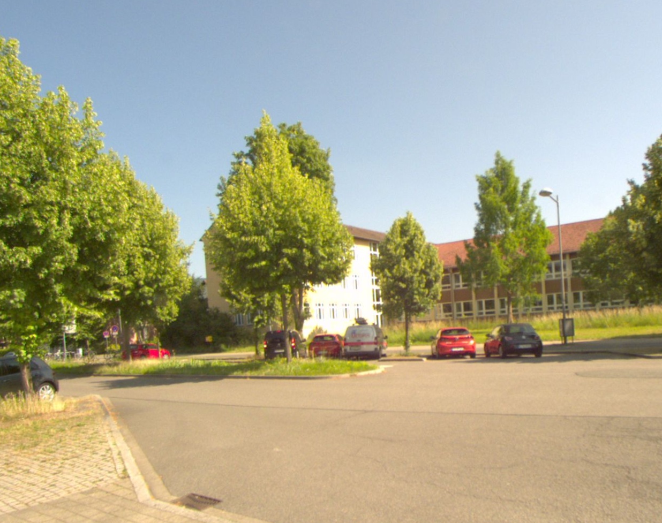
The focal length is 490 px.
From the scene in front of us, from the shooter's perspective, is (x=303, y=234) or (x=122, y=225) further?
(x=303, y=234)

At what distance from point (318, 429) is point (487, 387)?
4.56 meters

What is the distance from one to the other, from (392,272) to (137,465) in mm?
17616

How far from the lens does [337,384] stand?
13867 mm

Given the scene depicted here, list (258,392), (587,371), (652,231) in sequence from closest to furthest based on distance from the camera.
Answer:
(587,371)
(258,392)
(652,231)

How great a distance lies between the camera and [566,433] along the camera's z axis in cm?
614

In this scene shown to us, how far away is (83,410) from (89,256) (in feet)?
12.3

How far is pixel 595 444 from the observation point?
5.53m

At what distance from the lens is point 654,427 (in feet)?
19.1

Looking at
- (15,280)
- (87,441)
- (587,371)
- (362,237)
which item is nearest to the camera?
(87,441)

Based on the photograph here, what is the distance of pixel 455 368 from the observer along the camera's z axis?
50.9 ft

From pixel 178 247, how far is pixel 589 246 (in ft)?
95.4

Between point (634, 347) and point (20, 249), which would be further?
point (634, 347)

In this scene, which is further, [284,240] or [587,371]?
[284,240]

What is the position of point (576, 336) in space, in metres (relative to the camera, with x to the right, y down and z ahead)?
(13.76, 4.06, 25.20)

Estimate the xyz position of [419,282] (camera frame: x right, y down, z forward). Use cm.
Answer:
(428, 102, 2255)

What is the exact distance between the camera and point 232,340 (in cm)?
4628

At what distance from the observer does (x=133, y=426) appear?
1018cm

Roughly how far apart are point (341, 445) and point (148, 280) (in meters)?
18.3

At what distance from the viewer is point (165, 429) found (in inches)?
377

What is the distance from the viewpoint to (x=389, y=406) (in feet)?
32.2

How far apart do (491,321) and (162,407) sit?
45092 mm

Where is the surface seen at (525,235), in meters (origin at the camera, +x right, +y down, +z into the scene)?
(15.15, -2.00, 36.75)
